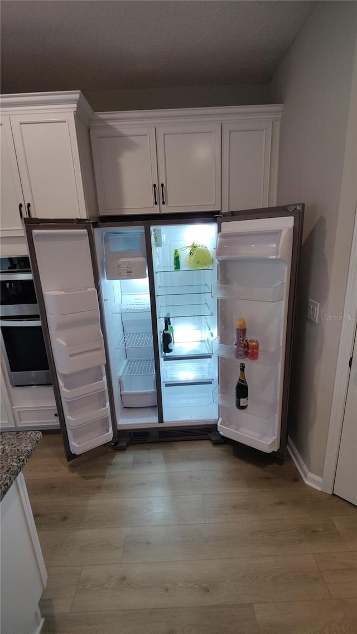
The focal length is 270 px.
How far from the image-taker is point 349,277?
56.1 inches

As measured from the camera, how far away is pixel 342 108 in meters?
1.35

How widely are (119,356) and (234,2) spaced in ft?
7.96

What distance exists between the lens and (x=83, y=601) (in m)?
1.28

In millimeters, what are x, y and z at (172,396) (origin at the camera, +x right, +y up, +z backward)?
(-55, -751, -2576)

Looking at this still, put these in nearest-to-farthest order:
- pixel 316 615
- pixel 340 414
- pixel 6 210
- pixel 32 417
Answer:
pixel 316 615
pixel 340 414
pixel 6 210
pixel 32 417

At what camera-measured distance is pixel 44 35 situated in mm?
1670

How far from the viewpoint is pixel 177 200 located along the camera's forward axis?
216 cm

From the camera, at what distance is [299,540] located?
149 centimetres

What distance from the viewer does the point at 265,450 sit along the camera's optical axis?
6.03 feet

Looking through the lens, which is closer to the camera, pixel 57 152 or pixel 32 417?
pixel 57 152

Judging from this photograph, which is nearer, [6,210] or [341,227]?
[341,227]

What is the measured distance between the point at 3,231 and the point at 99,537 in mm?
2099

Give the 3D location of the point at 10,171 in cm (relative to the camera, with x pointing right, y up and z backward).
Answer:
(-115, 99, -186)

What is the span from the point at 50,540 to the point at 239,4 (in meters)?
3.18

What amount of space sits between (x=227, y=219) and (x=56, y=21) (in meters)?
1.49

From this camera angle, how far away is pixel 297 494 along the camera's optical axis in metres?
1.76

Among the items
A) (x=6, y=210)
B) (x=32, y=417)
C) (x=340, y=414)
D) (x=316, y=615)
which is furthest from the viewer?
(x=32, y=417)

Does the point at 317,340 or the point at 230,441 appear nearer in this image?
the point at 317,340

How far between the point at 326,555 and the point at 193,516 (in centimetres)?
72

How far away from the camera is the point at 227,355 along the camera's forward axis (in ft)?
6.14

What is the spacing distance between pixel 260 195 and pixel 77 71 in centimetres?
165

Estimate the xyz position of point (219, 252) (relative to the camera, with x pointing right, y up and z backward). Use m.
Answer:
(0.27, 0.42, -1.78)
